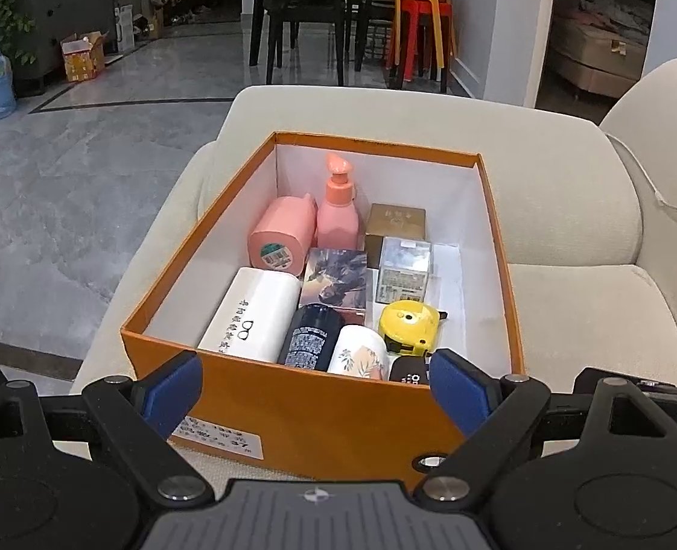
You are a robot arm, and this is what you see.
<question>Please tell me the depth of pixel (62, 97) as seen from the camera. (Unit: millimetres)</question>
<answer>Maybe 2103 millimetres.</answer>
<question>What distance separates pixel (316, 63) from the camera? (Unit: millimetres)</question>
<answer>Estimated at 2405 millimetres.</answer>
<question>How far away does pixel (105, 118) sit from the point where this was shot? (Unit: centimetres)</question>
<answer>Maybe 177.9 centimetres.</answer>
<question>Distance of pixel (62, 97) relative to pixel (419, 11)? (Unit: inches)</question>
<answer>78.6 inches or so.</answer>
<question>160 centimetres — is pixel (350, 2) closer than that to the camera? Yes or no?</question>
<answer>No.</answer>
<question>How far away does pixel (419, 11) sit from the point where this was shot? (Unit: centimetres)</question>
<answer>I'd estimate 184.1 centimetres.</answer>
